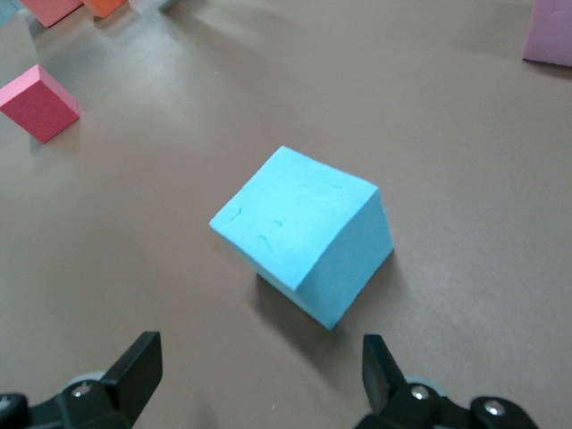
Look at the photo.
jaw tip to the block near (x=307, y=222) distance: 61 mm.
